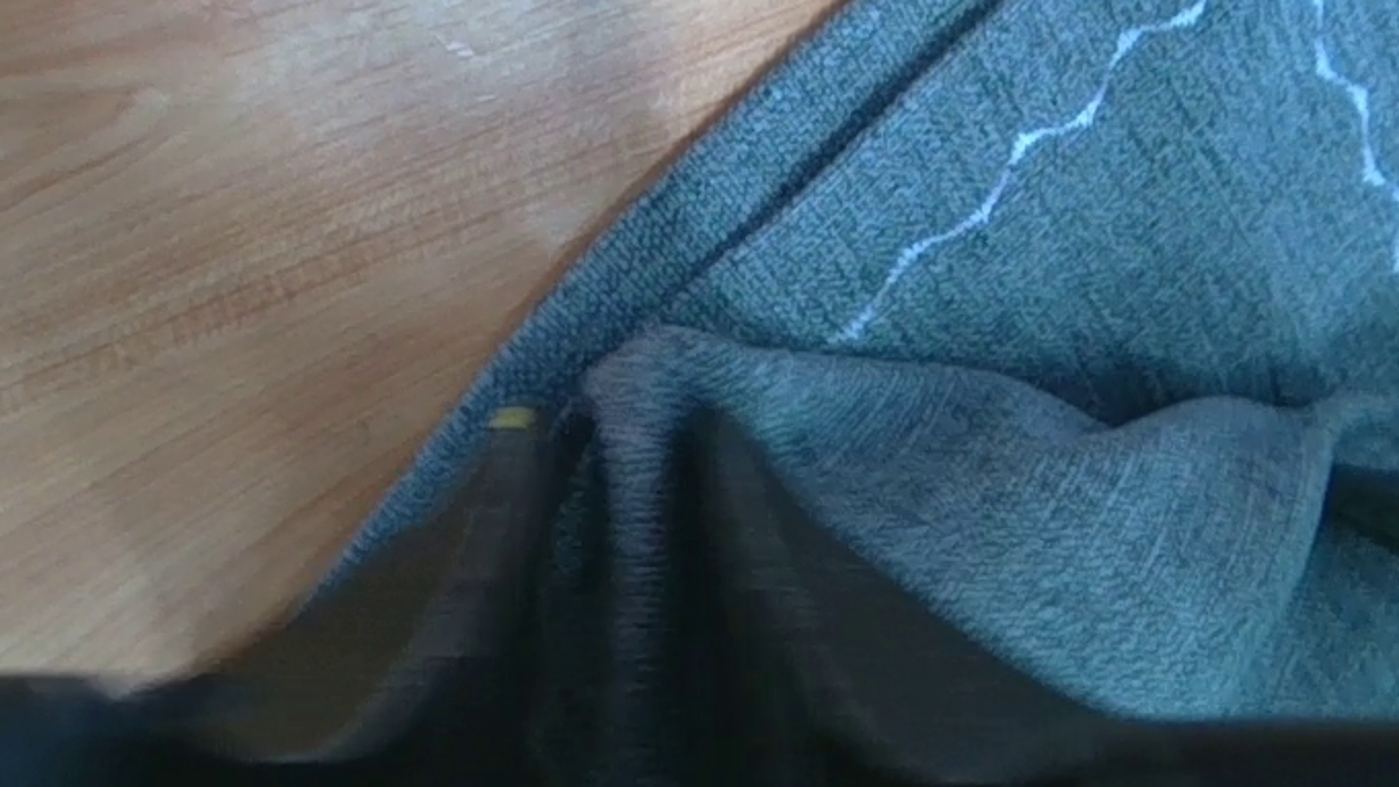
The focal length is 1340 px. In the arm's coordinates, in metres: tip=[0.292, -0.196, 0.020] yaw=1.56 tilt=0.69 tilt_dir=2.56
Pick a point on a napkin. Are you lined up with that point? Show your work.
Napkin: pixel (1153, 231)
Going straight down, the gripper lands at: (626, 443)
Error right in the picture ≈ 0.083 m
Error up in the picture ≈ 0.014 m
Picture right, in the arm's axes = (cos(yaw), sin(yaw)) = (cos(1.56), sin(1.56)) = (0.011, 1.000)
Picture up, in the arm's axes = (-sin(yaw), cos(yaw)) = (-1.000, 0.011)
Move = error right * picture right + error up * picture up = 0.083 * (0.011, 1.000) + 0.014 * (-1.000, 0.011) = (-0.013, 0.083) m
Goal = tip + move = (0.292, -0.196) + (-0.013, 0.083) = (0.279, -0.113) m
Distance to move = sqrt((-0.013)^2 + 0.083^2) = 0.084 m
Lined up (within 0.02 m)? 0.084 >= 0.02, so no
